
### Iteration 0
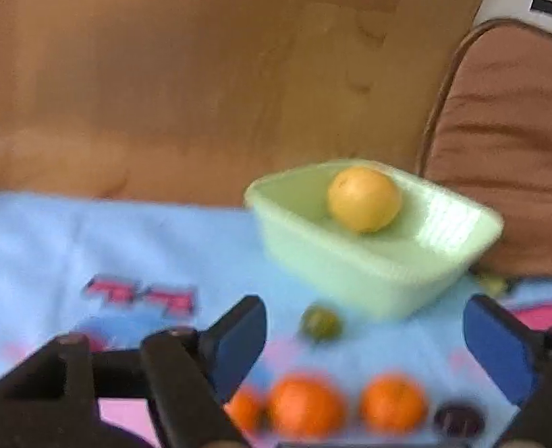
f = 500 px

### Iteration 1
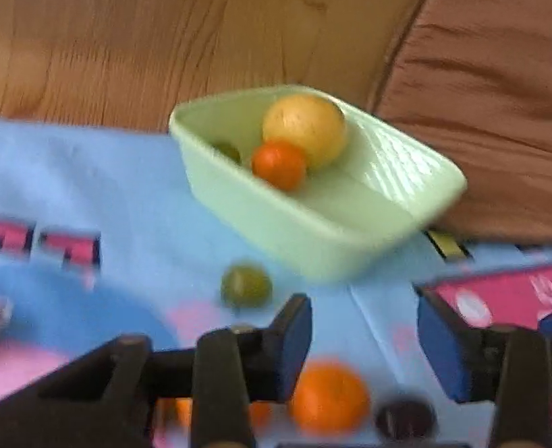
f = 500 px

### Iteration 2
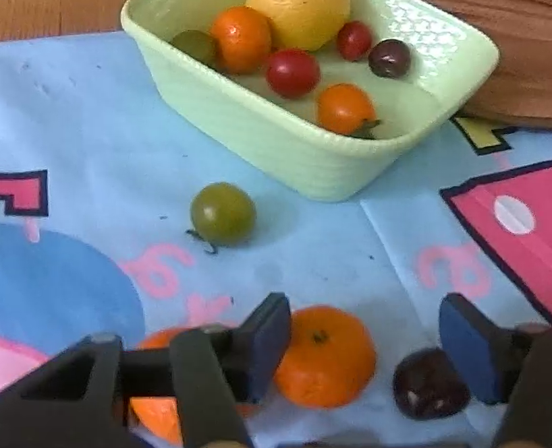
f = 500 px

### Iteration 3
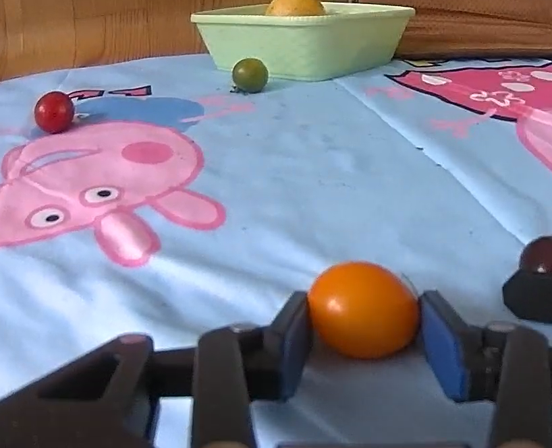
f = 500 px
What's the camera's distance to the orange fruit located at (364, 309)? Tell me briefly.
The orange fruit located at (364, 309) sits about 13.8 cm away.

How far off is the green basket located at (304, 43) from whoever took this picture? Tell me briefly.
It's roughly 37.5 cm from the lens.

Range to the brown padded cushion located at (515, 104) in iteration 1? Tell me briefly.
The camera is 50.0 cm from the brown padded cushion located at (515, 104) in iteration 1.

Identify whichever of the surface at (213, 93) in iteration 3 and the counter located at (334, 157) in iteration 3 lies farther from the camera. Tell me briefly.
the surface at (213, 93) in iteration 3

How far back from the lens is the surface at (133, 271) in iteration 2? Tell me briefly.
Depth: 20.3 cm.

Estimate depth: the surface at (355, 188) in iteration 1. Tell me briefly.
40.3 cm.

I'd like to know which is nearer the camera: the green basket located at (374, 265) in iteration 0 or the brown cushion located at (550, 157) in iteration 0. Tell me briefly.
The green basket is closer.

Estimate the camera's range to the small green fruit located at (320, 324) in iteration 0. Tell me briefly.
I'd say 31.4 cm.

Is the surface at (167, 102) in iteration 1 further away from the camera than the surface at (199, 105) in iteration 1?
yep

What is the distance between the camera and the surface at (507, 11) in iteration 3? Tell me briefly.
Around 60.2 cm.

